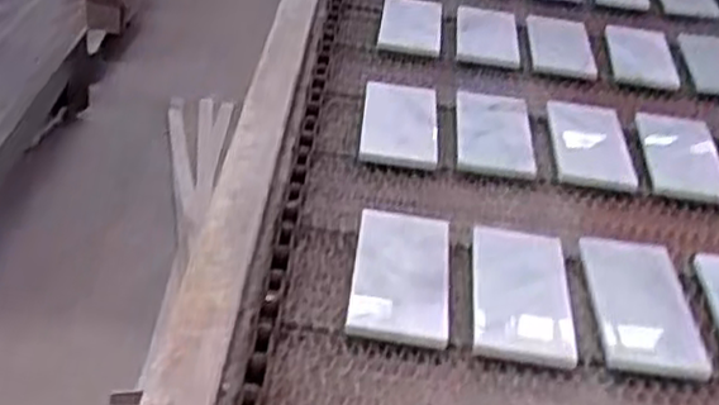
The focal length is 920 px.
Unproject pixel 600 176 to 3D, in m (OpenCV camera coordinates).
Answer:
(0.262, -0.028, 1.005)

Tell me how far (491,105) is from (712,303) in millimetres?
402

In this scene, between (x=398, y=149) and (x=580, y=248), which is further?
(x=398, y=149)

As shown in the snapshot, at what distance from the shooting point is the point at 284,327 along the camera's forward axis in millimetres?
737

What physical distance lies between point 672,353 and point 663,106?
539mm

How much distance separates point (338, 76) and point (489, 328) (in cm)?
50.6

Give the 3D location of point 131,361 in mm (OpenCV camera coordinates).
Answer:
(-455, 316, 1850)

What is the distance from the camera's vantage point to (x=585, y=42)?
4.427 ft

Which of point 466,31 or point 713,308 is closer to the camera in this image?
point 713,308

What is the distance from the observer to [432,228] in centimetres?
87.5

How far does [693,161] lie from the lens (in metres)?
1.045

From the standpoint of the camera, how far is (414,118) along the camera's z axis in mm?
1063

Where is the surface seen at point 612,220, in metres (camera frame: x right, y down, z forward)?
(0.259, 0.019, 0.951)

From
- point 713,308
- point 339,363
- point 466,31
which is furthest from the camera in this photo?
point 466,31

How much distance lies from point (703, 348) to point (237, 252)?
1.330ft

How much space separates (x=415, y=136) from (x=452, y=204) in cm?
11.1

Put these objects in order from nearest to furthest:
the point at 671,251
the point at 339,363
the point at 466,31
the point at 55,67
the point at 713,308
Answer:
1. the point at 339,363
2. the point at 713,308
3. the point at 671,251
4. the point at 466,31
5. the point at 55,67

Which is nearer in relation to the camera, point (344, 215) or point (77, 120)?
point (344, 215)

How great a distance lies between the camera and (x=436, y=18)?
1.359 meters

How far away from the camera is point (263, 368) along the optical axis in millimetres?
688

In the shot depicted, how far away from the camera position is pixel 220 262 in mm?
805

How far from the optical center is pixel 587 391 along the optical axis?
73.4cm

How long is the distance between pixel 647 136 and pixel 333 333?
56.2 cm
